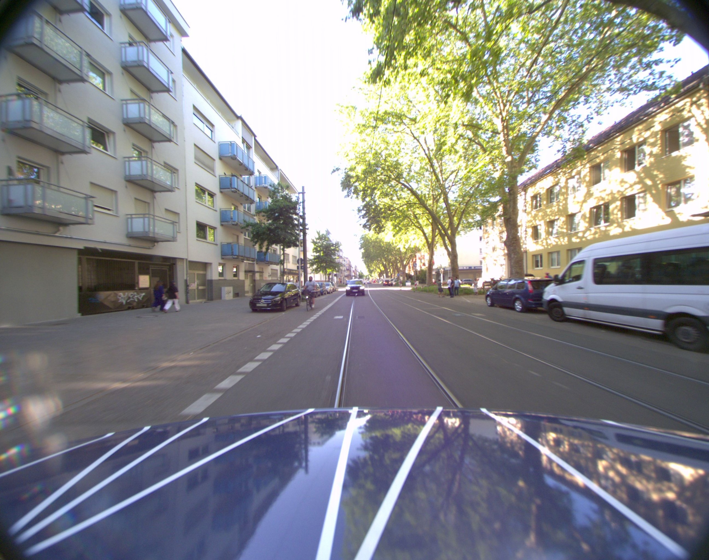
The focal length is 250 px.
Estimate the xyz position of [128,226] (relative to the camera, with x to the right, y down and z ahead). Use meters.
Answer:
(-11.13, -2.77, 12.21)

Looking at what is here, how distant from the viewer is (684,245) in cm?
520

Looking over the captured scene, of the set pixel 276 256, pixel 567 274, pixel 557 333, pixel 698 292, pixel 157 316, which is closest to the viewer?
pixel 698 292

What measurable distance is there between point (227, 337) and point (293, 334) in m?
2.00

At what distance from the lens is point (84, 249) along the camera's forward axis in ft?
34.1

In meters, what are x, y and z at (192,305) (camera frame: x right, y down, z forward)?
(-10.86, 1.53, 16.58)

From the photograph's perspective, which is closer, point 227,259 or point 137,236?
point 137,236

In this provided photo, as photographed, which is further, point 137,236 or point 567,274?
point 137,236

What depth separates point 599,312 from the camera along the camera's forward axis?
7.08 metres

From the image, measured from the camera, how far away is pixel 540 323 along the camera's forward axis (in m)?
9.69

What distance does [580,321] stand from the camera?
7.79 m

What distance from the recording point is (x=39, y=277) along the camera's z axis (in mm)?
9194

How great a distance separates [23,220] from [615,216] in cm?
3426

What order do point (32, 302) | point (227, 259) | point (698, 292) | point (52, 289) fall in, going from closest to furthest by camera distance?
point (698, 292) < point (32, 302) < point (52, 289) < point (227, 259)

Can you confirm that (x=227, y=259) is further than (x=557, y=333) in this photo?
Yes

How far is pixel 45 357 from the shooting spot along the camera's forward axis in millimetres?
5677

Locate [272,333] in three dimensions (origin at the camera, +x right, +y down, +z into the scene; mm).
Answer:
(-2802, 1704, 8326)

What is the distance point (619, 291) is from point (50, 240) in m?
18.6

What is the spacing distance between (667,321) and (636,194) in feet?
66.9

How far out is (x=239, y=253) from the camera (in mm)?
20825

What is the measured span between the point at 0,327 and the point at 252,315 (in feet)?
25.3

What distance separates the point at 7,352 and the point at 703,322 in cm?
1530

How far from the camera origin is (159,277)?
53.4ft
